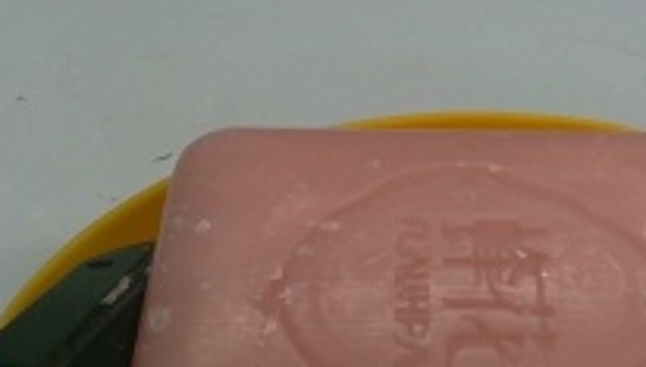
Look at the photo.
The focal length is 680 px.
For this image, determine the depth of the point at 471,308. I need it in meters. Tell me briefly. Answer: The camera sees the point at 471,308 at a depth of 0.066 m.
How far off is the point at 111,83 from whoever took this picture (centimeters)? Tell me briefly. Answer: In this image, the depth of the point at 111,83 is roughly 19.2 cm.
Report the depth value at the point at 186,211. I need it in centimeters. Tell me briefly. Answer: The point at 186,211 is at a depth of 7.5 cm.
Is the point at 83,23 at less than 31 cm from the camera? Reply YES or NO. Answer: YES.
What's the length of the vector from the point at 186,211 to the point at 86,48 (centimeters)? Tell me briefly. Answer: The point at 86,48 lies at a distance from the point at 186,211 of about 14.1 cm.
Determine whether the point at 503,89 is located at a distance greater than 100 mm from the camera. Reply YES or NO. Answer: YES.
